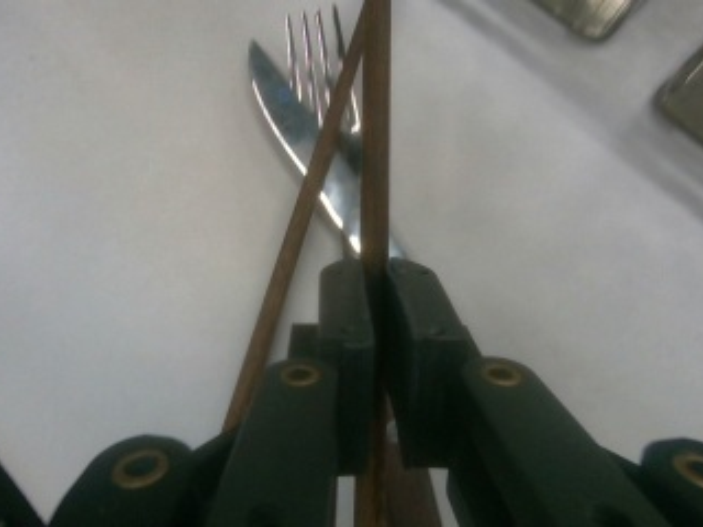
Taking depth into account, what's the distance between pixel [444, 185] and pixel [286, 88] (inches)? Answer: About 2.7 inches
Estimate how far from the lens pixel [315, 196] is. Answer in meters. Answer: About 0.164 meters
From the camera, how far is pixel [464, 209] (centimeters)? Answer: About 16.8 centimeters
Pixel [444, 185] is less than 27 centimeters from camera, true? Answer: Yes
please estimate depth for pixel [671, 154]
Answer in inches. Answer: About 7.0 inches
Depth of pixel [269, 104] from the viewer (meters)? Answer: About 0.173 meters
